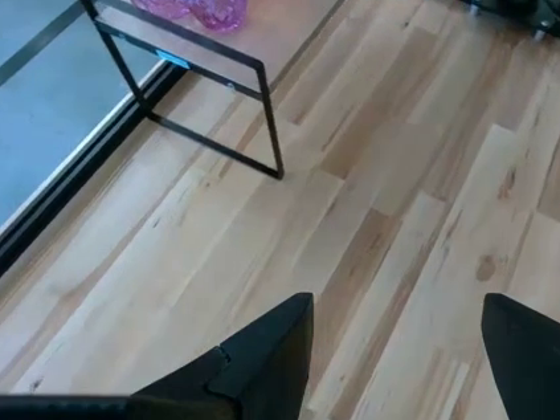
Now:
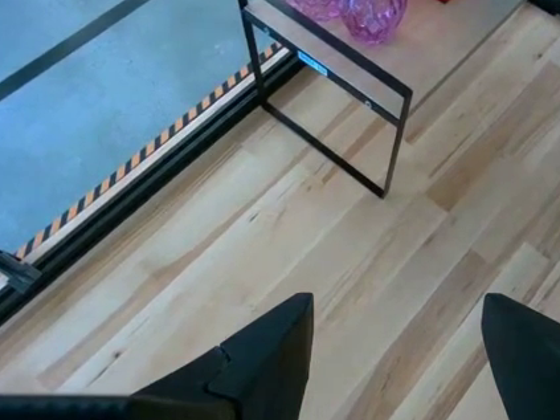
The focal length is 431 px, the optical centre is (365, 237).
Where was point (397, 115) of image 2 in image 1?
[258, 89]
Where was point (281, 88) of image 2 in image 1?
[164, 96]
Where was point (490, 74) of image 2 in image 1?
[363, 49]
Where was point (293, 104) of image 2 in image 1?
[178, 109]
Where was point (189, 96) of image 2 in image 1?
hidden
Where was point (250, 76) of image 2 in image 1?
[129, 91]
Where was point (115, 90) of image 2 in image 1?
[20, 148]
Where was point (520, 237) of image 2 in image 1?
[416, 188]
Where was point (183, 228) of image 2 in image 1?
[86, 248]
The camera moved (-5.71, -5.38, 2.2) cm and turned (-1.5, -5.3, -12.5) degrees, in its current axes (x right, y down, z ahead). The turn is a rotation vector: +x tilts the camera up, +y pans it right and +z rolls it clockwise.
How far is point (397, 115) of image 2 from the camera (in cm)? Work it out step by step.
Same point in image 1: (258, 89)
Lens distortion: small
Corrected for the turn = (258, 89) rotated by (1.5, 5.3, 12.5) degrees = (334, 63)
Parallax in x = 334 − 397 = -63 px
Pixels from centre = 334 − 365 = -31 px
Depth = (focal length × move right − pixels from centre × move ahead) / parallax = (431 × (-5.71) − (-31) × 2.2) / (-63) = (-2461.01 − (-68.2)) / (-63) = -2392.81 / (-63) = 38.0 cm
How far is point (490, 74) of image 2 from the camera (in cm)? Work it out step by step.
Same point in image 1: (363, 49)
Lens distortion: small
Corrected for the turn = (363, 49) rotated by (1.5, 5.3, 12.5) degrees = (446, 42)
Parallax in x = 446 − 490 = -44 px
Pixels from centre = 446 − 365 = 81 px
Depth = (focal length × move right − pixels from centre × move ahead) / parallax = (431 × (-5.71) − 81 × 2.2) / (-44) = (-2461.01 − 178.2) / (-44) = -2639.21 / (-44) = 60.0 cm
